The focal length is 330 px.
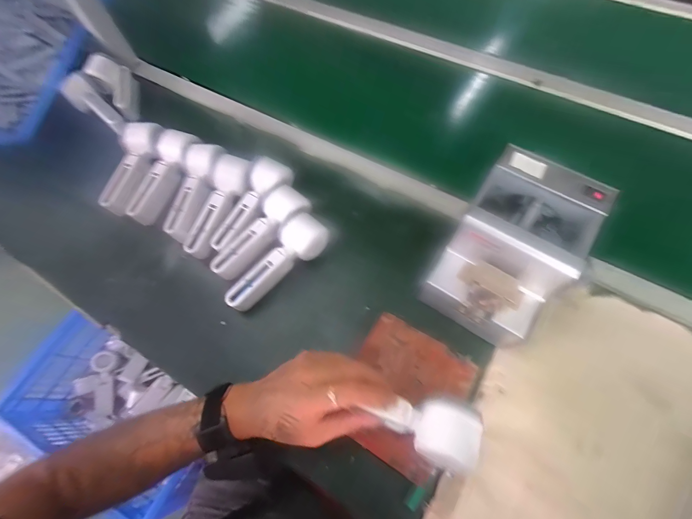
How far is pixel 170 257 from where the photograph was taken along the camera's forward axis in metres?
0.50

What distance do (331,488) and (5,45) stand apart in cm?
74.9

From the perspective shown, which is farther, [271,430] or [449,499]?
[449,499]

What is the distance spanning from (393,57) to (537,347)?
3.523 feet

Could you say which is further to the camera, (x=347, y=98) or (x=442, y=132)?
(x=442, y=132)

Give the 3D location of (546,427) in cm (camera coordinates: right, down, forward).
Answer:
(23.9, 20.0, 39.1)

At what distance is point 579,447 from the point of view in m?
0.38

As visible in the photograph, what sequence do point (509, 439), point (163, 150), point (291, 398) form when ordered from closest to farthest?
point (291, 398) < point (509, 439) < point (163, 150)

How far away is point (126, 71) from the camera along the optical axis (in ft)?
1.95

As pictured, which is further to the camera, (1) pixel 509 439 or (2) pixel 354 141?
(2) pixel 354 141

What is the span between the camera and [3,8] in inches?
19.68

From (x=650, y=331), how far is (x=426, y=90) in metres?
1.11

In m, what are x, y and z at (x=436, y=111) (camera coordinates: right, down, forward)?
(0.366, -0.596, 1.324)

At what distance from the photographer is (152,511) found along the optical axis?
25.22 inches

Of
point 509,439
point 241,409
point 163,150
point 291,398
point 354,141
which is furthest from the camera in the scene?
point 354,141

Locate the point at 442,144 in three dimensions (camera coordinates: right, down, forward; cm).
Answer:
(40.2, -47.9, 136.5)

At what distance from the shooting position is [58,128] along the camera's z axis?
0.56 metres

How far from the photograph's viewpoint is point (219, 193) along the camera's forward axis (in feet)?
1.60

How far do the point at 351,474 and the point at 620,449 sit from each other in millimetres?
309

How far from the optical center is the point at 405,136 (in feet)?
4.28

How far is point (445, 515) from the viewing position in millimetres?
355

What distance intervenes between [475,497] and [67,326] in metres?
0.87

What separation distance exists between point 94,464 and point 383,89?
1230 mm
